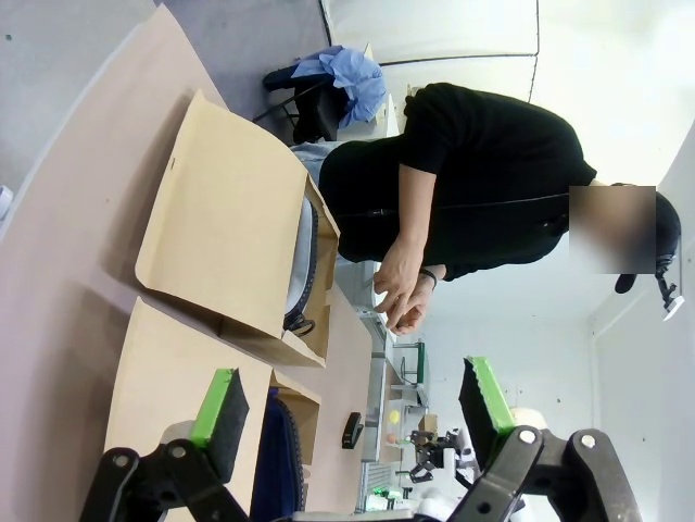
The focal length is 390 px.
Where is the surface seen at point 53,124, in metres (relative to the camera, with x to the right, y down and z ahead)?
(-0.230, -0.111, 0.232)

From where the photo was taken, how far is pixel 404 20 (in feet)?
9.906

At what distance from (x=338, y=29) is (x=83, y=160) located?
372.3 cm

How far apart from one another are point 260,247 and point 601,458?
39.7cm

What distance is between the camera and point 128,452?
0.088 metres

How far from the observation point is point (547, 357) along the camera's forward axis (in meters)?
3.965

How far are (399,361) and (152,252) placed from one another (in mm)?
2383

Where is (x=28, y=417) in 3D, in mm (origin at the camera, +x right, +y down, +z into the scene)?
(-232, 109, 203)

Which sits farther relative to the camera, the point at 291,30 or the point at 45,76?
the point at 291,30

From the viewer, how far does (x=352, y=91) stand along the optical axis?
7.210ft

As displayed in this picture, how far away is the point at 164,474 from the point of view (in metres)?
0.087

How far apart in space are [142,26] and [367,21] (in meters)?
3.485

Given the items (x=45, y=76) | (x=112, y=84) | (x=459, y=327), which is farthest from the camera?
(x=459, y=327)

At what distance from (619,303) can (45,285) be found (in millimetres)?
4661

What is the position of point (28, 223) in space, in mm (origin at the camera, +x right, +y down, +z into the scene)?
(-232, -32, 218)

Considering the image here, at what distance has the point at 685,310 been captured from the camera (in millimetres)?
2453

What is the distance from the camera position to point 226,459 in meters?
0.108

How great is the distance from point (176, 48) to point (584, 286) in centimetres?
441.8

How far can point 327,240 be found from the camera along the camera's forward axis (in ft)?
2.264

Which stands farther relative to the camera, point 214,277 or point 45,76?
point 214,277

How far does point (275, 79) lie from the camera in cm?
211.5

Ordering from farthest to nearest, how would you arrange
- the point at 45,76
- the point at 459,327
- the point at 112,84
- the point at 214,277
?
1. the point at 459,327
2. the point at 214,277
3. the point at 112,84
4. the point at 45,76

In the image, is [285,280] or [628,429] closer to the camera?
[285,280]
